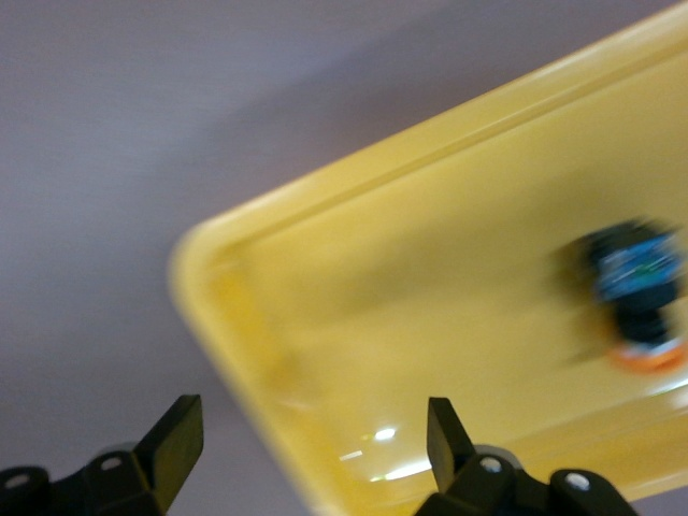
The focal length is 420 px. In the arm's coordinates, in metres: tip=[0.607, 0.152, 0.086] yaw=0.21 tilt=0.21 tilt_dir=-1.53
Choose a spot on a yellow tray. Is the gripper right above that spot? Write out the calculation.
Yellow tray: at (398, 278)
Where the gripper would land: (332, 311)
Gap right in the image ≈ 0.039 m
Gap up in the image ≈ 0.021 m
Image right, in the arm's axes = (cos(yaw), sin(yaw)) = (cos(0.21), sin(0.21)) = (0.978, 0.208)
Image up, in the arm's axes = (-sin(yaw), cos(yaw)) = (-0.208, 0.978)
Move = gap right × image right + gap up × image up = 0.039 × (0.978, 0.208) + 0.021 × (-0.208, 0.978) = (0.034, 0.029) m
Target = tip + move = (0.607, 0.152) + (0.034, 0.029) = (0.641, 0.181) m
Distance to move = √(0.034² + 0.029²) = 0.045 m
Lined up (within 0.02 m)? 0.045 ≥ 0.02, so no
